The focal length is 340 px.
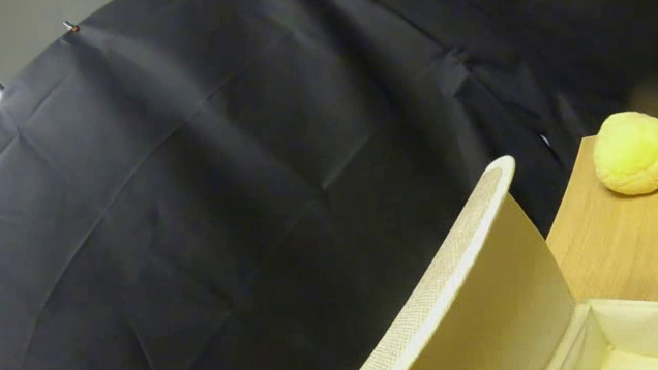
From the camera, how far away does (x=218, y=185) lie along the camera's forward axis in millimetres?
723

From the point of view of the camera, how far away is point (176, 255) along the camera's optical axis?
661 millimetres

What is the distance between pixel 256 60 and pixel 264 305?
0.69 m

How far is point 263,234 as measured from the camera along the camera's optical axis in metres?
0.73

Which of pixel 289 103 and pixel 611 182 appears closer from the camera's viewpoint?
pixel 611 182

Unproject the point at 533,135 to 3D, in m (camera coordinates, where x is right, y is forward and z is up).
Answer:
(0.598, 0.876, 0.194)

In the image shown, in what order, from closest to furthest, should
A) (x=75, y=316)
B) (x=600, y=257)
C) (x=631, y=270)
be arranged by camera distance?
(x=631, y=270) → (x=600, y=257) → (x=75, y=316)

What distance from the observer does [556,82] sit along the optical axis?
2.495 feet

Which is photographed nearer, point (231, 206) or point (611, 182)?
point (611, 182)

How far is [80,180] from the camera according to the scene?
2.053 ft

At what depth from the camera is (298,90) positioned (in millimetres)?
835

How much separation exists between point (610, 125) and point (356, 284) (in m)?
0.67

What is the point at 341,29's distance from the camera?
2.943 feet

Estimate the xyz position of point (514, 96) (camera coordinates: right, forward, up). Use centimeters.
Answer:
(52.1, 84.9, 31.6)

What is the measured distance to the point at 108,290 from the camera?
0.59 metres

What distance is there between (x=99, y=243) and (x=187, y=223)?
0.21 meters

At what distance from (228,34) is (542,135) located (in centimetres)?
94.9
